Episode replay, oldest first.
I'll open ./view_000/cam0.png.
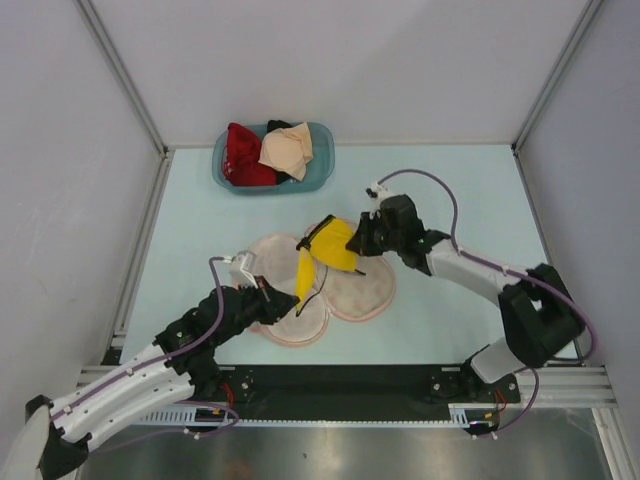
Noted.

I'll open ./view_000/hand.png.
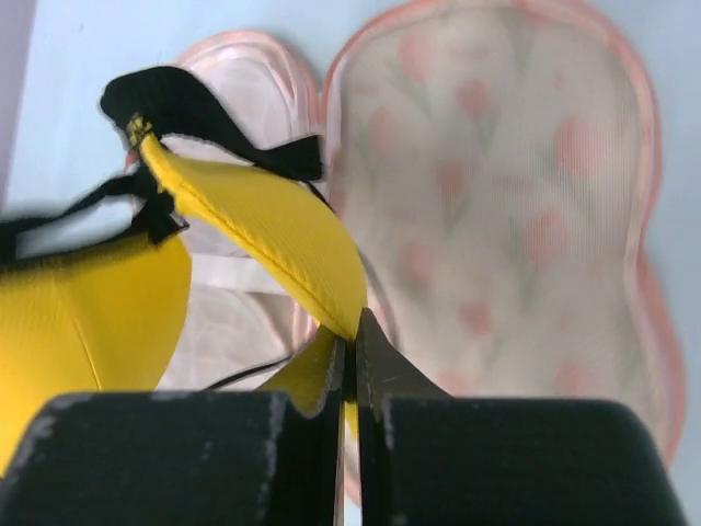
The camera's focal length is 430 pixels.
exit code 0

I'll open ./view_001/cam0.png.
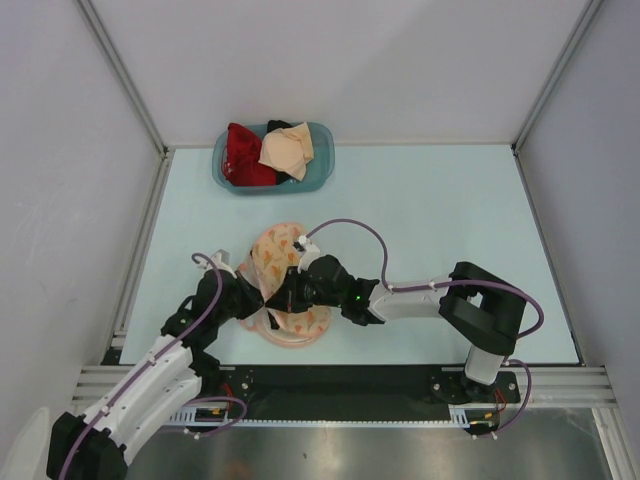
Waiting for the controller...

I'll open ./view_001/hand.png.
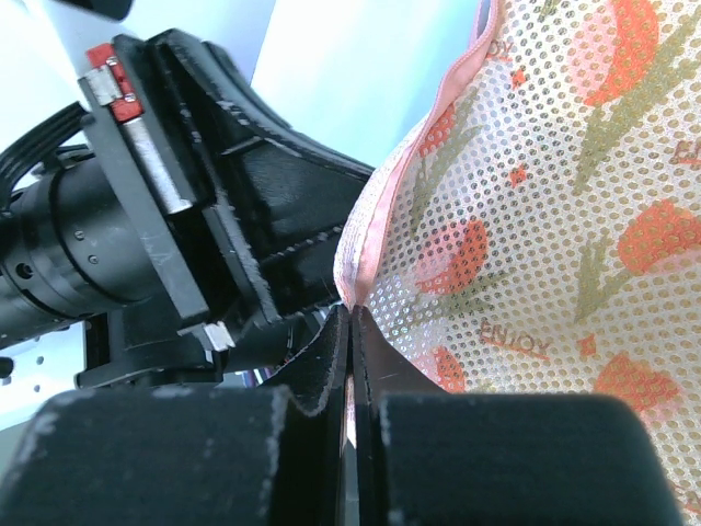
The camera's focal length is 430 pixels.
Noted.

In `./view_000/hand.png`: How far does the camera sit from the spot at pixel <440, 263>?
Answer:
Roughly 0.24 metres.
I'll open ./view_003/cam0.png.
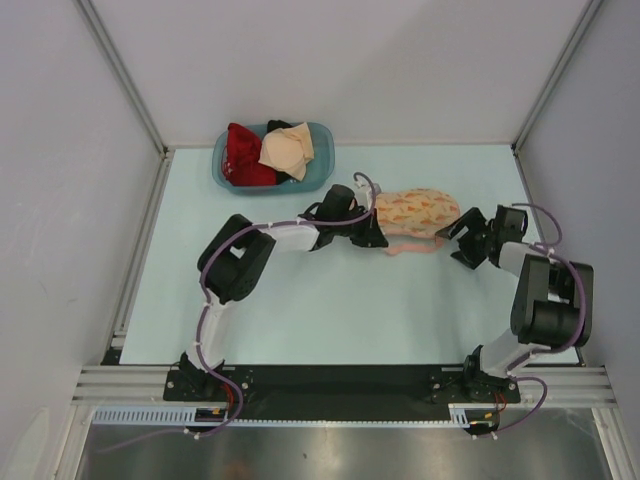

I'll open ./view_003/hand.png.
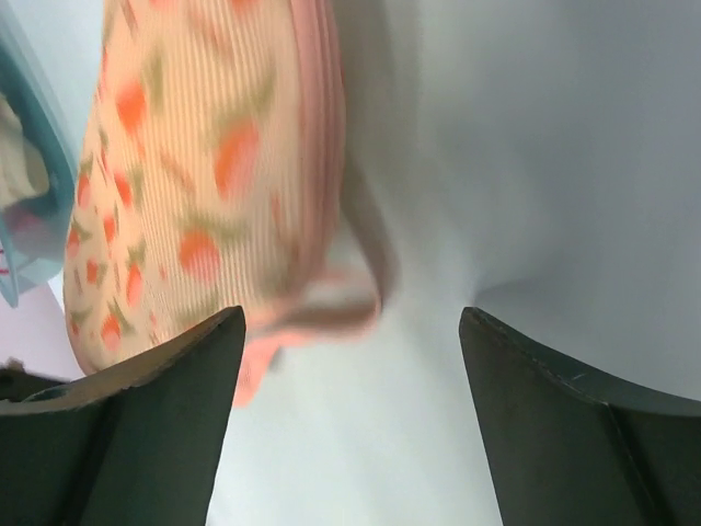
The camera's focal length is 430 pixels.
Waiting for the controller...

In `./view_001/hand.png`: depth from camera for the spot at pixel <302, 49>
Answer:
Roughly 0.37 metres.
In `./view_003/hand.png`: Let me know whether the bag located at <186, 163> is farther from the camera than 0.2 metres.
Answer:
No.
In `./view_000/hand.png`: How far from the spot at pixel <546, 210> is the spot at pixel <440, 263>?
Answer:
Roughly 0.06 metres.
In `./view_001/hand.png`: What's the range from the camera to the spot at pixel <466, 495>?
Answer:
Roughly 0.03 metres.
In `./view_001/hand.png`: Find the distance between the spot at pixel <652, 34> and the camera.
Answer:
Roughly 0.12 metres.
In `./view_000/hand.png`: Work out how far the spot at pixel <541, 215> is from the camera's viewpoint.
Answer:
Roughly 0.22 metres.
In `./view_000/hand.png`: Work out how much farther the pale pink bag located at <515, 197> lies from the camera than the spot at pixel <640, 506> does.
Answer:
Roughly 0.20 metres.
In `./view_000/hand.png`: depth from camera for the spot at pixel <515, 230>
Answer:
Roughly 0.22 metres.
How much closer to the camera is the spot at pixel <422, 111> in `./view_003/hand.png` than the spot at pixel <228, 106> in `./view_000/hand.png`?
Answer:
0.16 metres.
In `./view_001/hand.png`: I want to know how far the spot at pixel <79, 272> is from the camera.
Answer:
Roughly 0.15 metres.
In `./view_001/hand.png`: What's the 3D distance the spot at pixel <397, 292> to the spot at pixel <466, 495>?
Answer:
Roughly 0.13 metres.
